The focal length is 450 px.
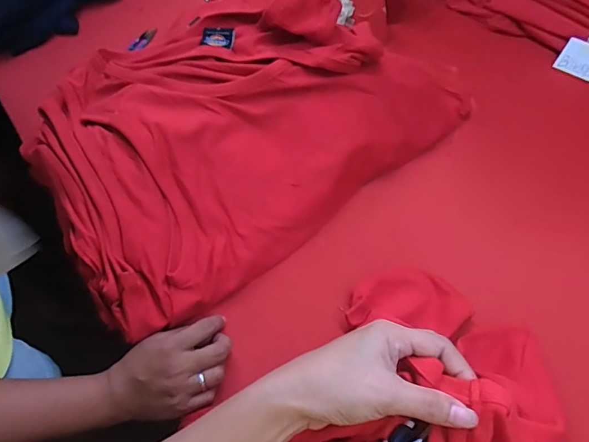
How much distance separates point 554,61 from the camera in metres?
0.667

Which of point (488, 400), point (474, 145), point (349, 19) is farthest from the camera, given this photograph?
point (349, 19)

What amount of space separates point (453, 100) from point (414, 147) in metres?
0.088

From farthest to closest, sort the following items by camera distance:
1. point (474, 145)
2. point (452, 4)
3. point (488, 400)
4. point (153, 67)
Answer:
point (452, 4) > point (474, 145) > point (153, 67) > point (488, 400)

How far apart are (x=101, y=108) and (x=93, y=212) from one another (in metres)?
0.145

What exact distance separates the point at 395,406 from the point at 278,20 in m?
0.404

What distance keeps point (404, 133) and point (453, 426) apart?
0.366 m

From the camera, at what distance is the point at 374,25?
681 millimetres

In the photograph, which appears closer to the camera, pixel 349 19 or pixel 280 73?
pixel 280 73

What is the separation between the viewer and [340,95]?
20.73 inches

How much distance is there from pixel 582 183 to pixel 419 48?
1.017 ft

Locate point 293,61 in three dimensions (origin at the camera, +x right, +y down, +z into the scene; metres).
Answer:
(-0.002, -0.183, 0.512)

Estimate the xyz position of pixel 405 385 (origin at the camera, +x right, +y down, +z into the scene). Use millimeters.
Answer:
(69, 103, 284)

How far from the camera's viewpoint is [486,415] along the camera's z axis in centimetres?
28.5

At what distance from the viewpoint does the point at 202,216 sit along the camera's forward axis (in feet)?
1.610

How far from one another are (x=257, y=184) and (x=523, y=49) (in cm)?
48.2

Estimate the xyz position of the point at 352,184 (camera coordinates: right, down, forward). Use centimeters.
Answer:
(6.9, -4.4, 54.4)

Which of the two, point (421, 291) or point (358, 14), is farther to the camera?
point (358, 14)

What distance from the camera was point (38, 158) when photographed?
0.550m

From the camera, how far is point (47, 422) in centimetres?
38.4

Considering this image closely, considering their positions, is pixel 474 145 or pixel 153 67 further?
pixel 474 145

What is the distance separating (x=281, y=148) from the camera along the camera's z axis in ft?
1.687

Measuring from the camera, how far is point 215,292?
47.3cm
